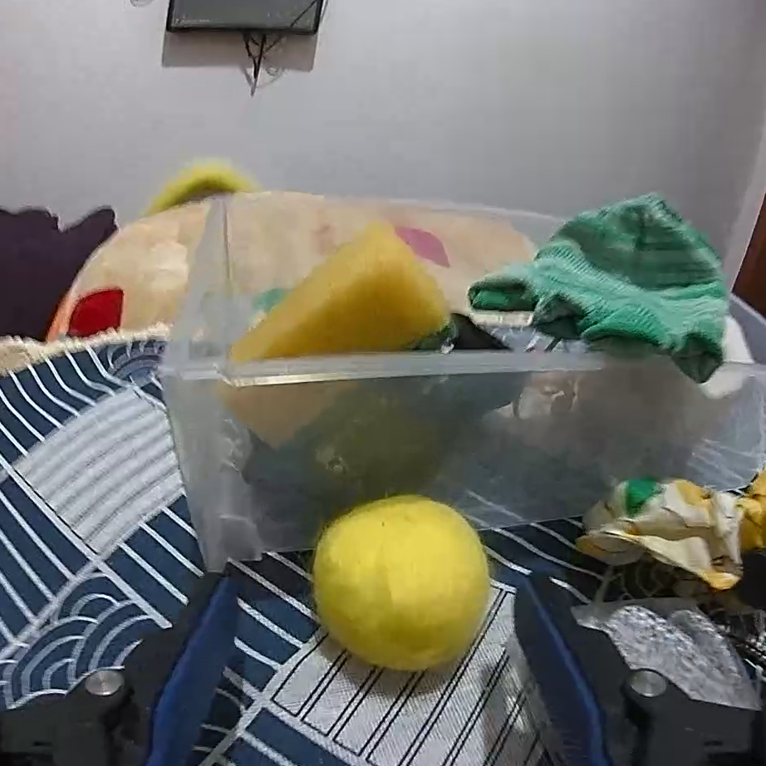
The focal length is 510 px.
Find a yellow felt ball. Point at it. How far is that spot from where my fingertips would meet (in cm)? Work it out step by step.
Where the fingertips would meet: pixel (377, 584), depth: about 13.1 cm
Yellow felt ball: pixel (398, 568), depth: about 12.0 cm
Ahead = object depth - fingertip depth = 12.0 - 13.1 = -1.1 cm
Right of the fingertips: about 0.5 cm
Down from the fingertips: about -0.7 cm
Straight-line distance = sqrt(ahead^2 + right^2 + down^2) = sqrt((-1.1)^2 + 0.5^2 + (-0.7)^2) = 1.4 cm
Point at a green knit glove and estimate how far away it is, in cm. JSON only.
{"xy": [624, 276], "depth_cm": 15.1}
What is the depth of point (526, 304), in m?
0.147
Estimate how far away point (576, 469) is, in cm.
15.9
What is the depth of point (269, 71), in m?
1.060
